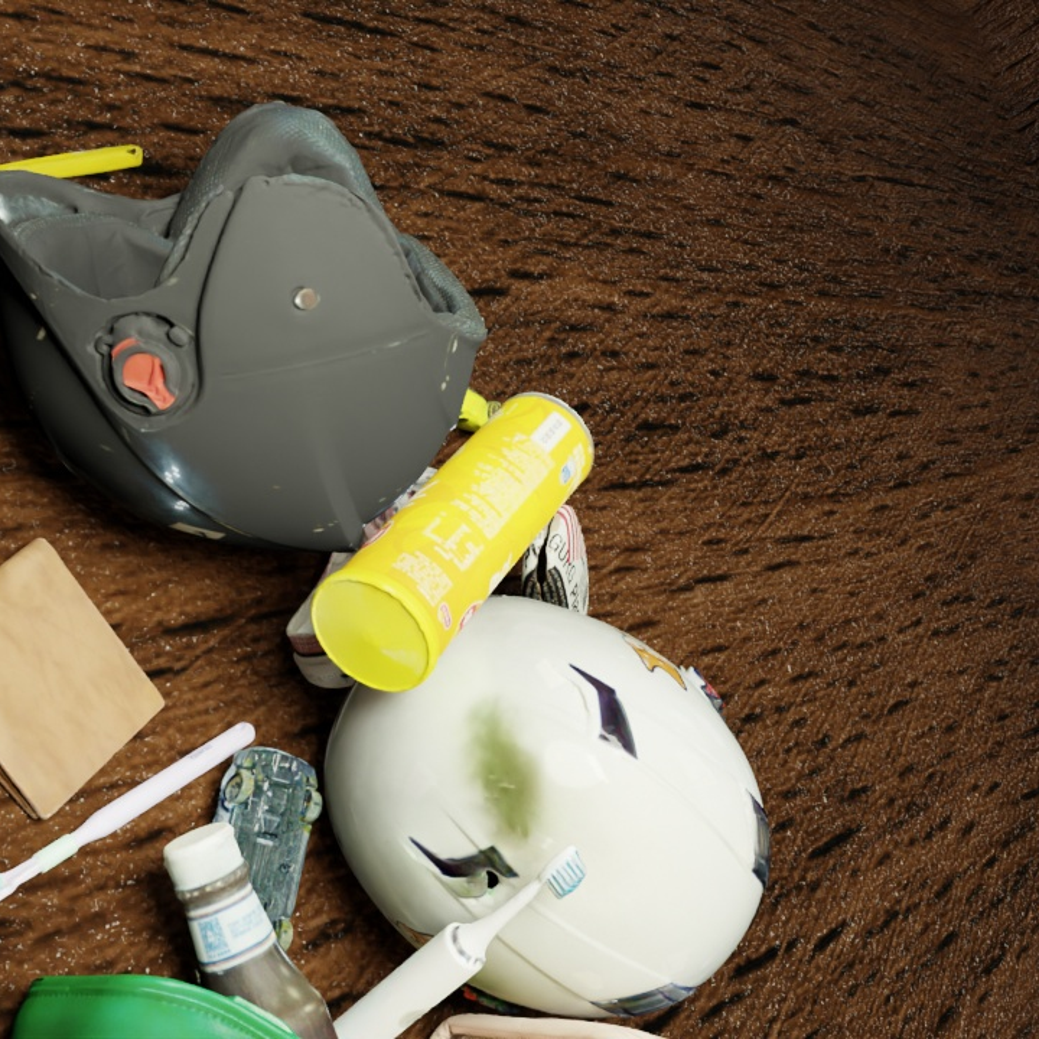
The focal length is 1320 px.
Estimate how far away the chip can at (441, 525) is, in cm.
73.4
